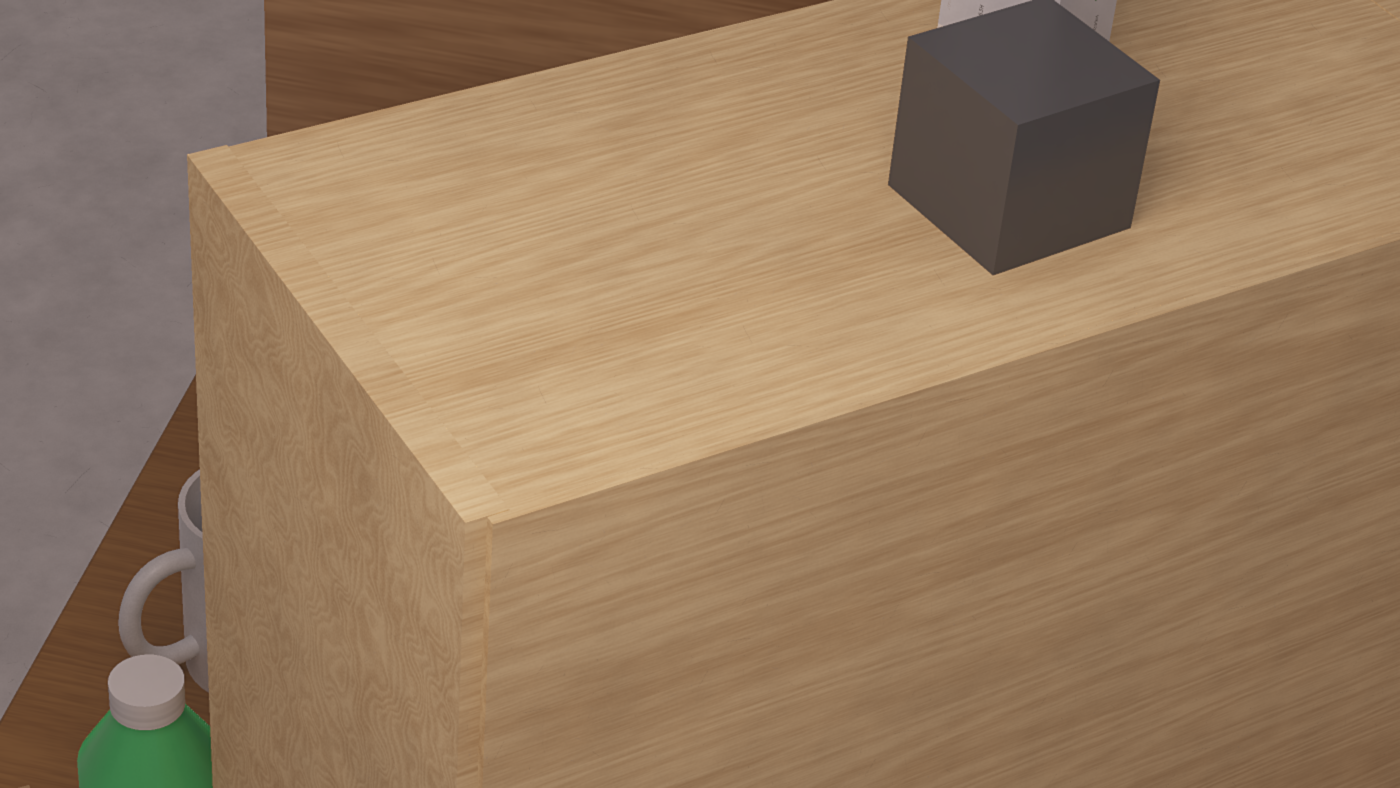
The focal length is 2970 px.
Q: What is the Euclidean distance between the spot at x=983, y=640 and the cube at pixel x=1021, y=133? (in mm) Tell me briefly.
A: Roughly 186 mm in a straight line.
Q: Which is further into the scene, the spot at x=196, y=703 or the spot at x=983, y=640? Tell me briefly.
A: The spot at x=196, y=703.
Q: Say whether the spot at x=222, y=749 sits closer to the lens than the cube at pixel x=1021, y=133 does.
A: No.
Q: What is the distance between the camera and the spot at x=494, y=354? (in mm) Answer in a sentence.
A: It's about 926 mm away.
